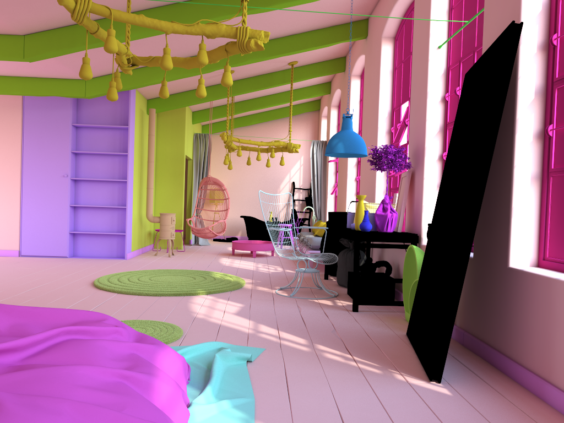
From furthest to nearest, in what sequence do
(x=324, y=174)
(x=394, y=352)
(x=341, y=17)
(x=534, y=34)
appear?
(x=324, y=174) > (x=341, y=17) > (x=394, y=352) > (x=534, y=34)

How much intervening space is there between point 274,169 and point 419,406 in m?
11.8

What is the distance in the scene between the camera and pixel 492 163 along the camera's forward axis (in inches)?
139

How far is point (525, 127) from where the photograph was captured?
3237mm

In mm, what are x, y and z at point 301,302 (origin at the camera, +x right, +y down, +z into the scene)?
(208, 936, 5349)

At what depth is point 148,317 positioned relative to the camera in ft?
14.5

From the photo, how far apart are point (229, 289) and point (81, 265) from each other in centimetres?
316

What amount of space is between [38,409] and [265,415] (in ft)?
3.93

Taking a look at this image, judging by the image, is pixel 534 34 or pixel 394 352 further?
pixel 394 352

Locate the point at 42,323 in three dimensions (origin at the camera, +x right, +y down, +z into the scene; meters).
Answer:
(-1.25, 0.55, 2.54)

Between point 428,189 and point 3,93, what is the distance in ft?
21.9

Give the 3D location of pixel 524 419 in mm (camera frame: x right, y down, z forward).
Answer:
(1248, 1044, 2513)

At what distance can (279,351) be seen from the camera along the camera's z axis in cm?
353

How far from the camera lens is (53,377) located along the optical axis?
5.97 feet

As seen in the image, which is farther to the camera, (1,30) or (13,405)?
(1,30)

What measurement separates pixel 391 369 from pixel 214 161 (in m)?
11.4

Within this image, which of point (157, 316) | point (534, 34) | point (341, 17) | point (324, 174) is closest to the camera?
point (534, 34)

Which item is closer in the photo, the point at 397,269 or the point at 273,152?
the point at 397,269

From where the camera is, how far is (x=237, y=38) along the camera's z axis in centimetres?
388

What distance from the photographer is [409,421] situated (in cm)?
245

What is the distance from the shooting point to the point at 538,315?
2.90 metres

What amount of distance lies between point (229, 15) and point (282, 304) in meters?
3.44

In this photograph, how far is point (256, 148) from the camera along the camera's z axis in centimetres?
1026
